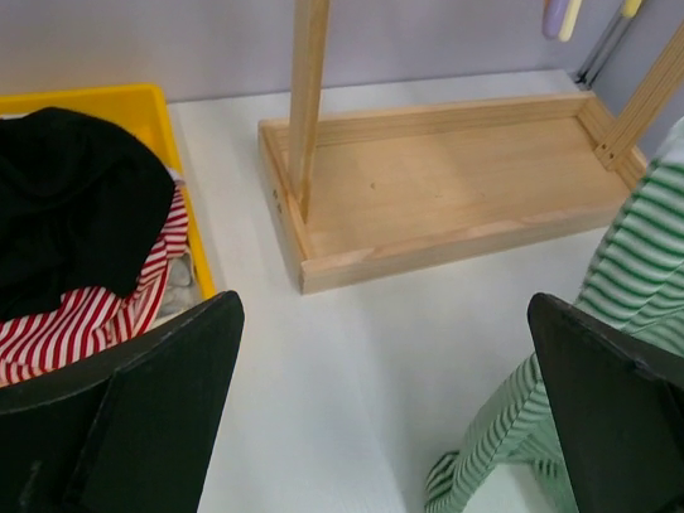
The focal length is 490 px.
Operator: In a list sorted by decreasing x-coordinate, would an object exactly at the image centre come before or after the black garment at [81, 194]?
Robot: before
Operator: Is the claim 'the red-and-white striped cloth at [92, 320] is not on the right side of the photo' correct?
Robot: yes
